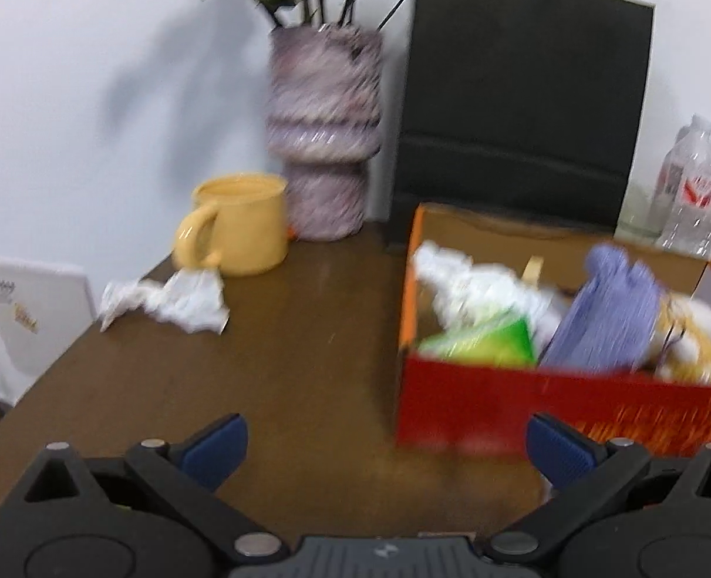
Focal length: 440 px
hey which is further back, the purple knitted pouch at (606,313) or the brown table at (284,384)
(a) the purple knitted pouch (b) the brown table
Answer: b
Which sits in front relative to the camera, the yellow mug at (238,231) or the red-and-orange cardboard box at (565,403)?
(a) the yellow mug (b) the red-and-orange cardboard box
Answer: b
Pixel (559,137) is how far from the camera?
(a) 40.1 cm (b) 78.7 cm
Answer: a
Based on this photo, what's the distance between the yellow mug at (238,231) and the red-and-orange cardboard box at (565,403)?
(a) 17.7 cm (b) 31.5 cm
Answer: b
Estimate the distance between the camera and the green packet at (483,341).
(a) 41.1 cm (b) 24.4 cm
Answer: b
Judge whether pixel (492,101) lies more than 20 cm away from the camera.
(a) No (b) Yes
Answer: b
